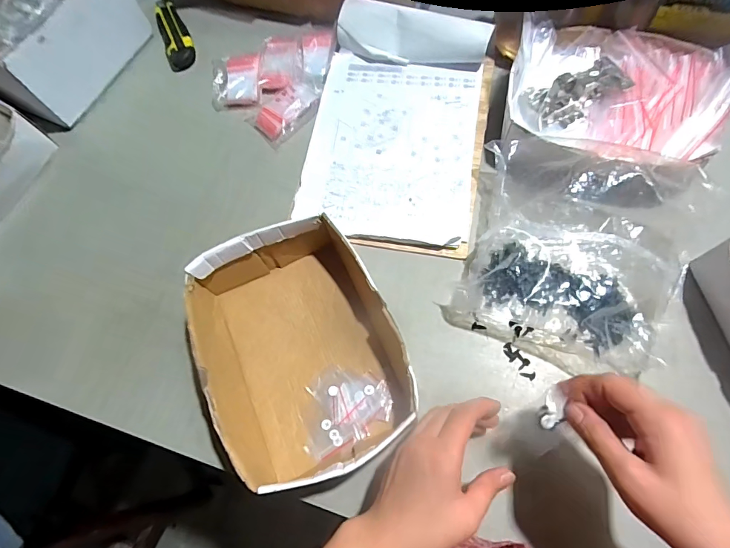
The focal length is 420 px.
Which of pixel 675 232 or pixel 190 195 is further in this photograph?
pixel 190 195

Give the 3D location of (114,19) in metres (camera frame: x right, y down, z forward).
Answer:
(-0.328, -0.335, 0.606)

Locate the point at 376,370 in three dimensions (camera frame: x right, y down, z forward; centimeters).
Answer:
(1.4, 10.3, 43.6)

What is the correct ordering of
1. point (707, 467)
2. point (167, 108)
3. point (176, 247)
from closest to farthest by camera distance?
point (707, 467) → point (176, 247) → point (167, 108)

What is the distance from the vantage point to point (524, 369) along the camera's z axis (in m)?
0.42

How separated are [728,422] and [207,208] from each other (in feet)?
2.07

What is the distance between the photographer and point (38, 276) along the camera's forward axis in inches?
20.46

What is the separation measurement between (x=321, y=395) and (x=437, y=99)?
41.2 cm

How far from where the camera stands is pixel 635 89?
49.5 centimetres

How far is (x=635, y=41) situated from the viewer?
521 mm

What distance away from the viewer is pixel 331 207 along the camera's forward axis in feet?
1.71

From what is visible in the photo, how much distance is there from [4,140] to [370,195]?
0.42m

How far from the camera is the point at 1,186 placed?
525 millimetres

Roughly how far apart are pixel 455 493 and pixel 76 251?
0.50m

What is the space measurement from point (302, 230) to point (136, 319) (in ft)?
0.74

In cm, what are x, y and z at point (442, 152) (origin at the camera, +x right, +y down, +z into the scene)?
(10.3, -15.6, 53.9)

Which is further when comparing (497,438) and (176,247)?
(176,247)

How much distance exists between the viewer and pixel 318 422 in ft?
1.39

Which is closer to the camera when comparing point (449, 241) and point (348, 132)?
point (449, 241)

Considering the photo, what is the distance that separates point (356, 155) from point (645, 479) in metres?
0.46

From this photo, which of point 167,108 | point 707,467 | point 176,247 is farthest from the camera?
point 167,108

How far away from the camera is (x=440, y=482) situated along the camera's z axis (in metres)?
0.30

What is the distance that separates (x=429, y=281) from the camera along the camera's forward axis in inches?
18.59
